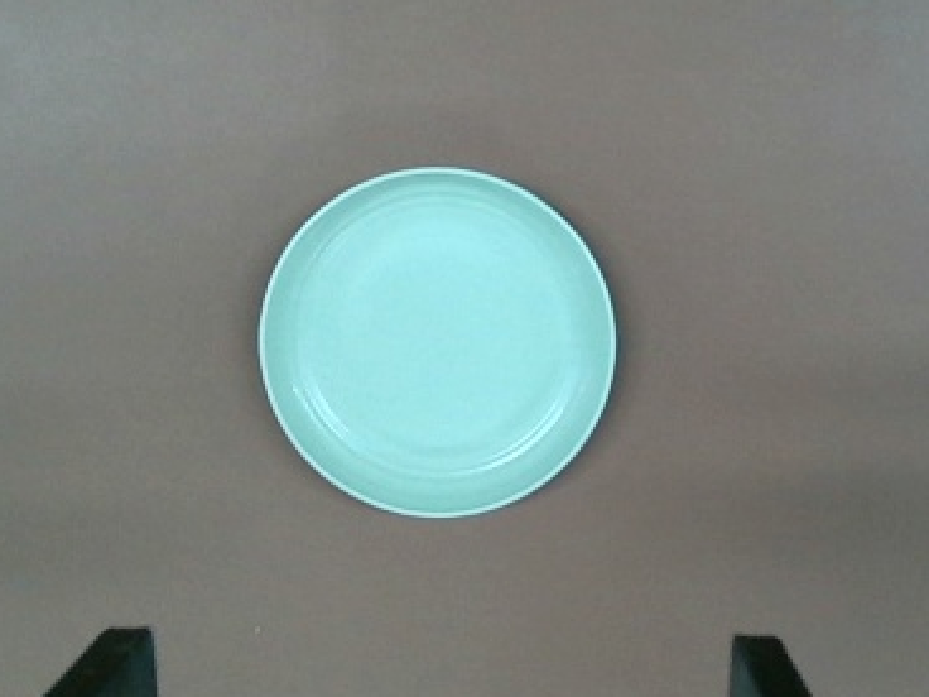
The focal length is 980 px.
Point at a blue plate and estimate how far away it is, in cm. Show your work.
Pixel: (440, 324)
Endpoints: (261, 343), (614, 343)
Size in pixels = 614 − 261 = 353 px
Physical size ≈ 19.7 cm
Distance from the camera = focal length × physical size / size in pixels = 980 × 19.7 / 353 = 54.7 cm
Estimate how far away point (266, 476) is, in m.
0.580
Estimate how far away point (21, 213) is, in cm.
55.9
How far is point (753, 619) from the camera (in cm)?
59.1
